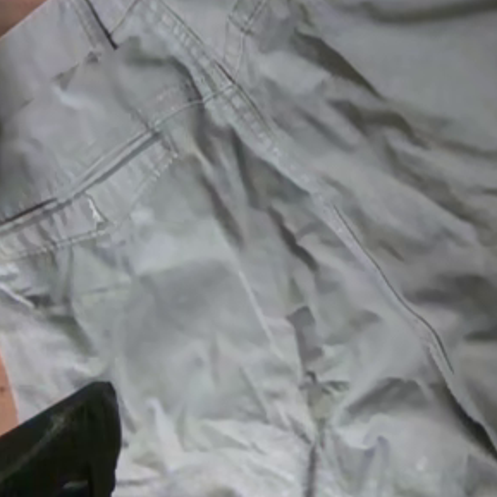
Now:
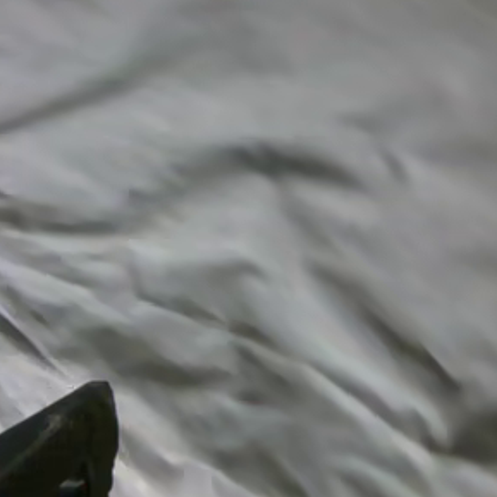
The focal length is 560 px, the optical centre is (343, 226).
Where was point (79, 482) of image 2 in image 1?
on the gripper
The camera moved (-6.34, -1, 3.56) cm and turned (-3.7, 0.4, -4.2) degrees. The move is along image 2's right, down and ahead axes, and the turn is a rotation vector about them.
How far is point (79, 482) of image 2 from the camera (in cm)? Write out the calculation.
Match in image 1: it moves with the camera, so can't triangulate
Depth ≈ 8.3 cm
